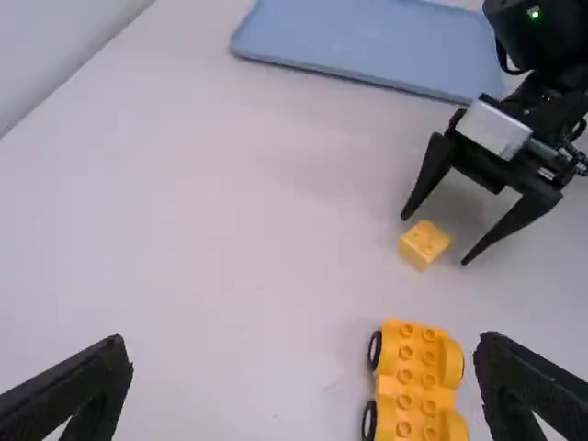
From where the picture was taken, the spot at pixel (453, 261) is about 32.5 centimeters away.
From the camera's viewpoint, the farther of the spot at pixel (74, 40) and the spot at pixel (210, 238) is the spot at pixel (74, 40).
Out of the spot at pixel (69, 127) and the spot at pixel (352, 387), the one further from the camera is the spot at pixel (69, 127).
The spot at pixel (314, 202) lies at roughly 35.2 centimeters from the camera.
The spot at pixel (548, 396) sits 6.8 centimeters from the camera.
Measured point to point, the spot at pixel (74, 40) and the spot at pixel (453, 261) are 53.1 centimeters apart.
